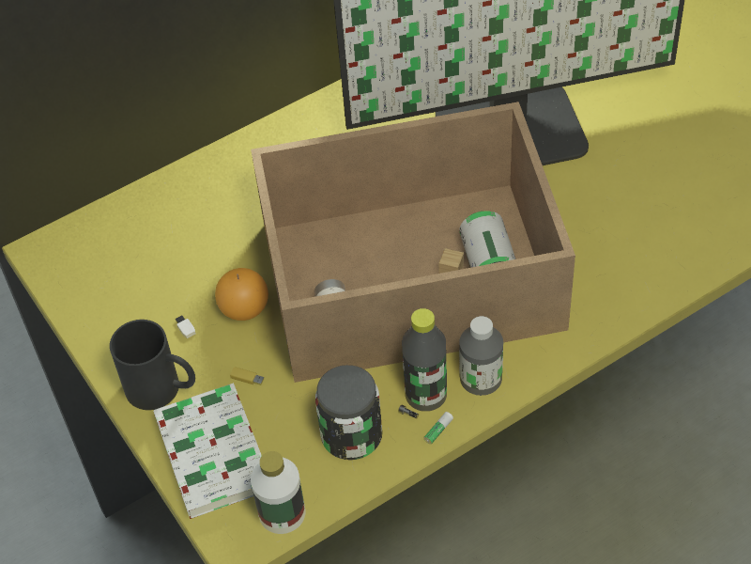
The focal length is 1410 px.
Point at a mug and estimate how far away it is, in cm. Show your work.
Pixel: (152, 375)
Edge pixels: (119, 328), (171, 399)
Span in the image = √((171 - 119)² + (399 - 328)²) = 88 px
Actual span ≈ 12.5 cm
Distance = focal length · actual span / span in the image = 1410 · 12.5 / 88 = 200.3 cm
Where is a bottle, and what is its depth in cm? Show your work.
Pixel: (424, 363)
Edge pixels: (402, 361), (446, 358)
Span in the image = √((446 - 402)² + (361 - 358)²) = 44 px
Actual span ≈ 5.9 cm
Distance = focal length · actual span / span in the image = 1410 · 5.9 / 44 = 189.1 cm
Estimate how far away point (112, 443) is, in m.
2.689
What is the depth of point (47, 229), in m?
2.202
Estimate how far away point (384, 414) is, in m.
1.960
